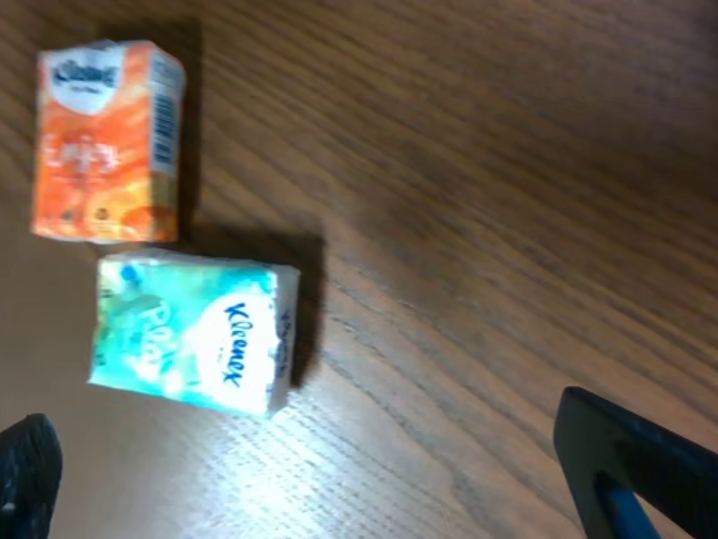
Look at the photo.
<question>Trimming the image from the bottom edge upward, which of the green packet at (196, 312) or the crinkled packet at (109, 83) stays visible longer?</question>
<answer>The crinkled packet.</answer>
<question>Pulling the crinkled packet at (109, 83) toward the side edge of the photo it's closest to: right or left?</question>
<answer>Left.</answer>
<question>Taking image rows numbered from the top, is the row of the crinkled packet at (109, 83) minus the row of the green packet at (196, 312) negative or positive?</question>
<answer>Negative.</answer>
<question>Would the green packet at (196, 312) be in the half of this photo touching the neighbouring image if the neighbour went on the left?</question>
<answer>Yes.</answer>
